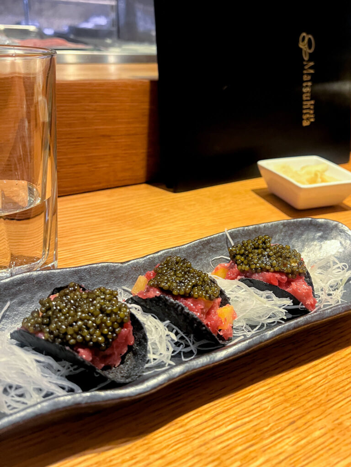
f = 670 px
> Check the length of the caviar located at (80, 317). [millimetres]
55 mm.
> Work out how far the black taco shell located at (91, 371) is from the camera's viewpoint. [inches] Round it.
13 in.
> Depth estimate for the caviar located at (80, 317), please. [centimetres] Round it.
34 cm.
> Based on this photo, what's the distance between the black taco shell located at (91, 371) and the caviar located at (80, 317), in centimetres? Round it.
3 cm.
